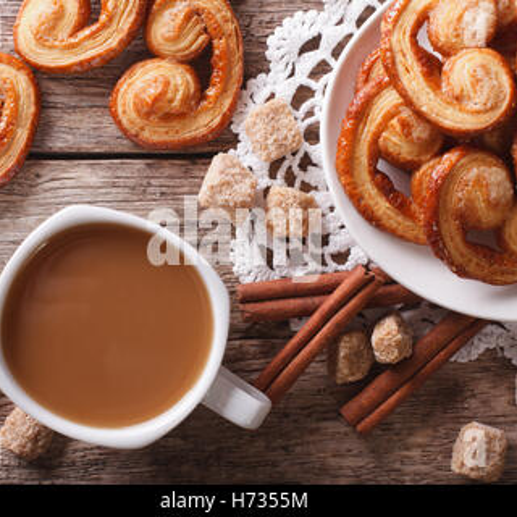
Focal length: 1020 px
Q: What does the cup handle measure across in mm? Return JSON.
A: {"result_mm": 15}
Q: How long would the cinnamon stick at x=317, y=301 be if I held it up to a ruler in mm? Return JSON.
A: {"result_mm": 70}
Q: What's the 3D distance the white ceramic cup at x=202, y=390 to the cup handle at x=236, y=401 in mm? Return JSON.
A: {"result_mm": 14}
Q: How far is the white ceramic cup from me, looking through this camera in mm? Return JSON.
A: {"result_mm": 377}
